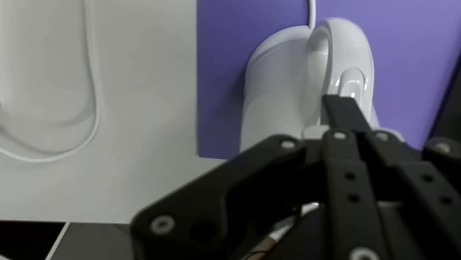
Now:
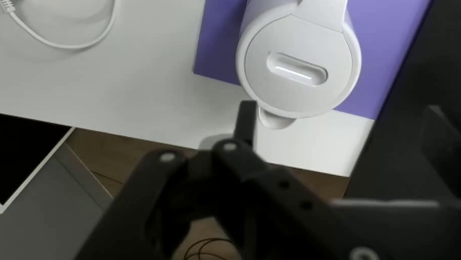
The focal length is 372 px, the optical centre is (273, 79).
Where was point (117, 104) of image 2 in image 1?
[124, 196]
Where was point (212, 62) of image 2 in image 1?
[216, 142]
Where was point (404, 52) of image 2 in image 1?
[439, 103]
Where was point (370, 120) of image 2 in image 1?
hidden
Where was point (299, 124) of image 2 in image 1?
hidden
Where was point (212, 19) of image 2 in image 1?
[209, 101]
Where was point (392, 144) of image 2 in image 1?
hidden
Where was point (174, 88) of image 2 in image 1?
[181, 173]
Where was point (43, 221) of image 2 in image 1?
out of view
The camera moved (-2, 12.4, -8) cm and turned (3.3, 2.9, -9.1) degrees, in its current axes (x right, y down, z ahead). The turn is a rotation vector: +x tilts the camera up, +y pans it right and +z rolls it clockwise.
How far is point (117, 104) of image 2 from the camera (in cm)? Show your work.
In image 1: (124, 196)
Lens distortion: small
Without the rotation = (124, 196) rotated by (-3.3, -2.9, 9.1) degrees = (79, 195)
Shift in y = 195 - 104 = 91 px
Pixels from centre = 195 - 79 = 116 px
Depth = (focal length · move down - pixels from centre · move ahead) / shift = (372 · 12.4 - 116 · (-8)) / 91 = (4612.8 - (-928)) / 91 = 5540.8 / 91 = 60.9 cm
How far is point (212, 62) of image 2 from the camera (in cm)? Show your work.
In image 1: (216, 142)
Lens distortion: small
Without the rotation = (216, 142) rotated by (-3.3, -2.9, 9.1) degrees = (185, 153)
Shift in y = 153 - 62 = 91 px
Pixels from centre = 153 - 79 = 74 px
Depth = (focal length · move down - pixels from centre · move ahead) / shift = (372 · 12.4 - 74 · (-8)) / 91 = (4612.8 - (-592)) / 91 = 5204.8 / 91 = 57.2 cm
